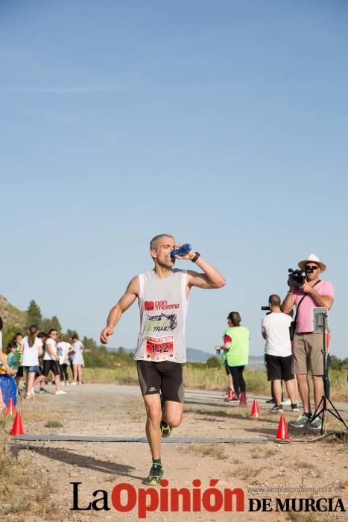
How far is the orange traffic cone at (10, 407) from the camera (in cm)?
1470.3
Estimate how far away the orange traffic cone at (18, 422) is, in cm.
1159.4
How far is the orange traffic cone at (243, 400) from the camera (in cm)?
1740.6
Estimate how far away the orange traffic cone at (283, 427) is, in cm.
1117.2
